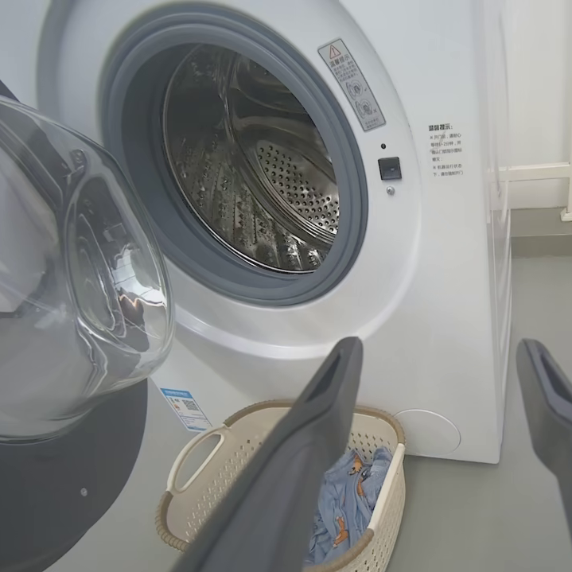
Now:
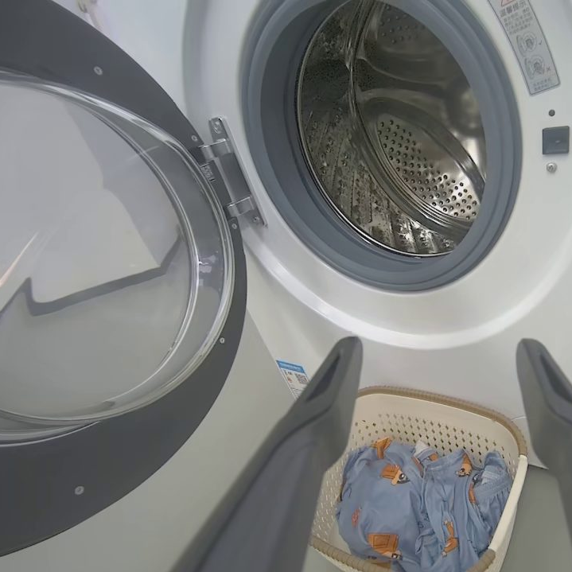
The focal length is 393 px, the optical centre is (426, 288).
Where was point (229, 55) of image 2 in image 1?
[87, 87]
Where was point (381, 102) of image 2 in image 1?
[258, 128]
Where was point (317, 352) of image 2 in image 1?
[201, 375]
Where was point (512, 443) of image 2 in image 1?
[393, 436]
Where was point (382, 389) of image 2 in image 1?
[269, 403]
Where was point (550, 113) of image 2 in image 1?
[382, 146]
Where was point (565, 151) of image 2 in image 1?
[398, 177]
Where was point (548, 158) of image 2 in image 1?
[387, 183]
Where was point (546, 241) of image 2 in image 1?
[396, 253]
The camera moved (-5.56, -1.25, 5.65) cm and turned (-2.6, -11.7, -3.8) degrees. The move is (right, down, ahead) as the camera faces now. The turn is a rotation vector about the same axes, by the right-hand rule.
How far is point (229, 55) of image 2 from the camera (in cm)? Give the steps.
Match in image 1: (87, 87)
Lens distortion: too large to triangulate
Depth by eye: about 40.4 cm
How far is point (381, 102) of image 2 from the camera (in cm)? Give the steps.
Match in image 1: (258, 128)
Lens distortion: small
Corrected for the turn = (258, 128) rotated by (2.6, 11.7, 3.8) degrees = (355, 109)
Shift in x = 355 - 381 = -26 px
Pixels from centre = 355 - 426 = -71 px
Depth = (focal length * move right - pixels from centre * move ahead) / shift = (393 * (-5.56) - (-71) * 5.65) / (-26) = (-2185.08 - (-401.15)) / (-26) = -1783.93 / (-26) = 68.6 cm
